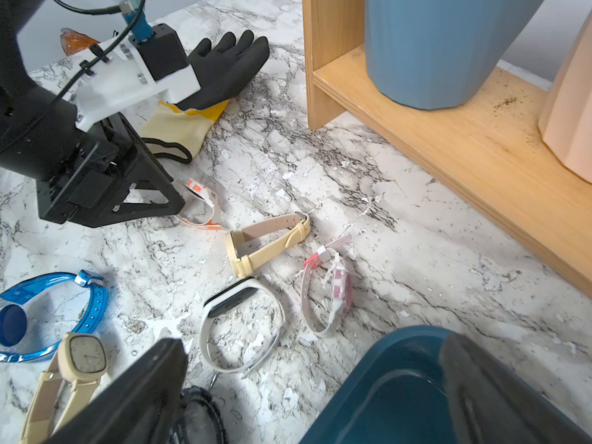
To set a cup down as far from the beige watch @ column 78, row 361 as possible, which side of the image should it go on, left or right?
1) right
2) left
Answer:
1
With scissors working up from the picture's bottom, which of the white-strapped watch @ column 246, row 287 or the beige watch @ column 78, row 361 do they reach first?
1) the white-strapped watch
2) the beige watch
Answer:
2
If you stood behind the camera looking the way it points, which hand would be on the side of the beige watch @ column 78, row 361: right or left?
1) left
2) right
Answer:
1
